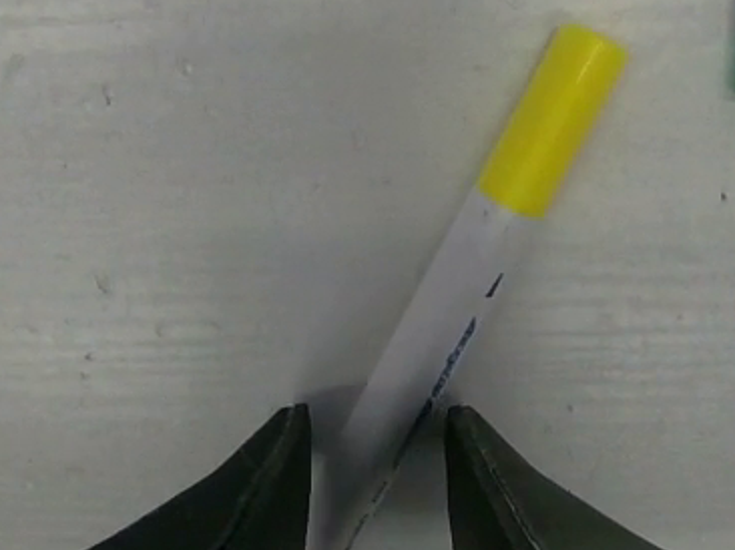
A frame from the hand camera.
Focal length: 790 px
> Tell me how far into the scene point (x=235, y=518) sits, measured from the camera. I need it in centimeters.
9.2 centimeters
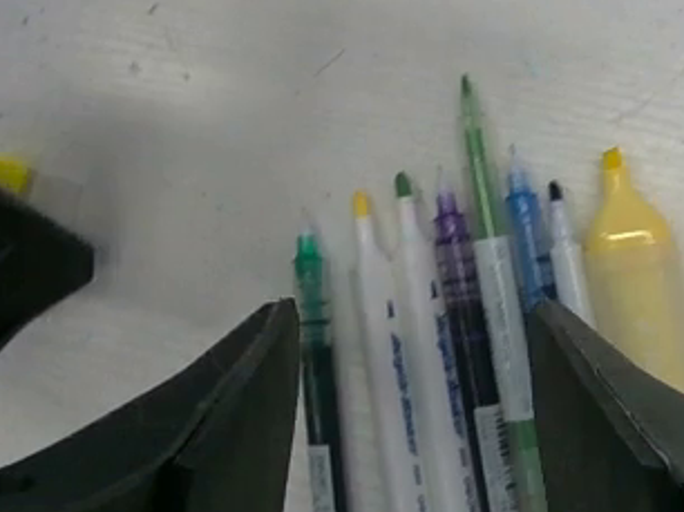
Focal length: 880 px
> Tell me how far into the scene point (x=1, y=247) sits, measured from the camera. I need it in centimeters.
21.6 centimeters
